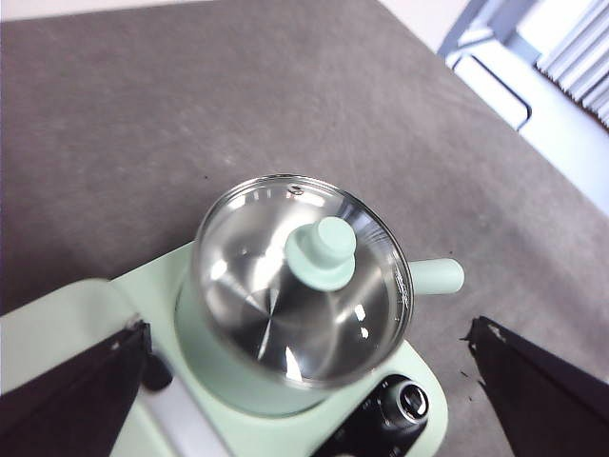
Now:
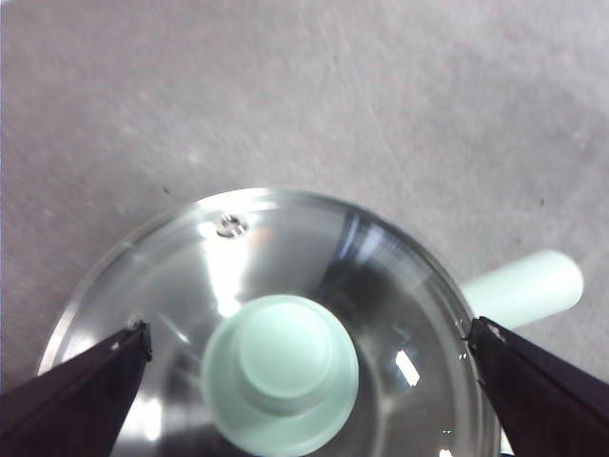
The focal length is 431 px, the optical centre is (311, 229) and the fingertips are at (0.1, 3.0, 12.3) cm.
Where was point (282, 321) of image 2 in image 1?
[335, 223]
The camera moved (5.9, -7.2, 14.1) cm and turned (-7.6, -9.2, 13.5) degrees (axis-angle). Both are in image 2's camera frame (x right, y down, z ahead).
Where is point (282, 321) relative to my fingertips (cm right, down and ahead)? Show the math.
Same point in image 1: (335, 223)
Lens distortion: small
With the camera's turn undone = (335, 223) rotated by (7.6, 9.2, -13.5) degrees = (397, 151)
Shift in y = 151 - 321 = -170 px
Pixels from centre = 151 - 229 = -78 px
Depth = (focal length * move down - pixels from centre * move ahead) / shift = (431 * (-7.2) - (-78) * 14.1) / (-170) = (-3103.2 - (-1099.8)) / (-170) = -2003.4 / (-170) = 11.8 cm
Right of the camera = (x - centre x) * depth / focal length = (282 - 311) * 11.8 / 431 = -0.8 cm
Down from the camera = (y - centre y) * depth / focal length = (321 - 229) * 11.8 / 431 = 2.5 cm
Offset = (right, down, depth) - fingertips = (-0.8, 2.5, 11.8) - (0.1, 3.0, 12.3) = (-0.9, -0.5, -0.5) cm
Is that point where the fingertips would close? yes
